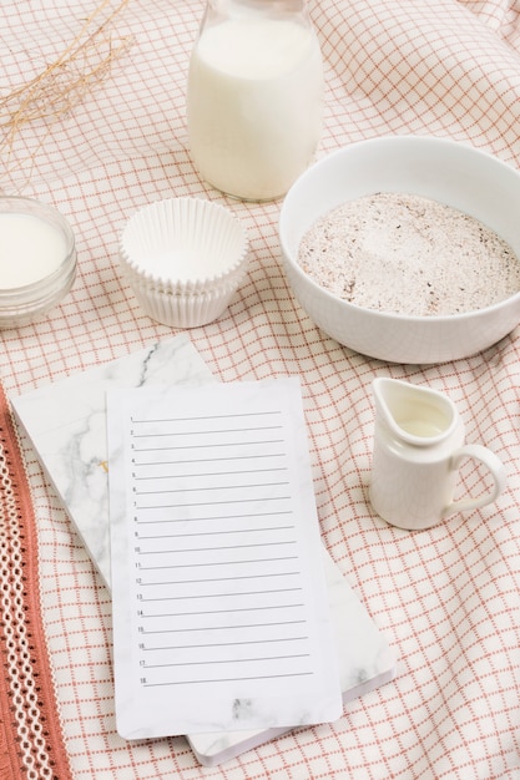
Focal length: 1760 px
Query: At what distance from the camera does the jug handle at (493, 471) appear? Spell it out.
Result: Eighty-six centimetres.
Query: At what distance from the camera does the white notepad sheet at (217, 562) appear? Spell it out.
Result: Eighty-eight centimetres.
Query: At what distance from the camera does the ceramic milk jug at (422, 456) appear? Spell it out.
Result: Eighty-five centimetres.
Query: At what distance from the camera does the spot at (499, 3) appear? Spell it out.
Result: One hundred twenty-five centimetres.
